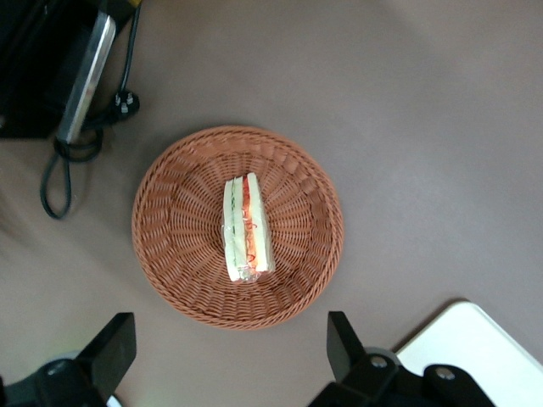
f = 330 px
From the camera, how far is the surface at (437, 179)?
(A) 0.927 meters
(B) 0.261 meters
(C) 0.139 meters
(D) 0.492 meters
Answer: D
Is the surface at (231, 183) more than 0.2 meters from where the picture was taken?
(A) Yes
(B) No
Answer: A
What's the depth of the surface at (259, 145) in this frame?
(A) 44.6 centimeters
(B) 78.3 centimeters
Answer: A
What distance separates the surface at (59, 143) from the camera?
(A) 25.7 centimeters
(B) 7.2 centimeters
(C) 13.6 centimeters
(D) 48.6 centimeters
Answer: D
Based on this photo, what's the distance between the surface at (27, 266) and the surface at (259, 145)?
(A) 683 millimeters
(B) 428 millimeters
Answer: B
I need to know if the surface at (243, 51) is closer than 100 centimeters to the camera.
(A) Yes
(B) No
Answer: A
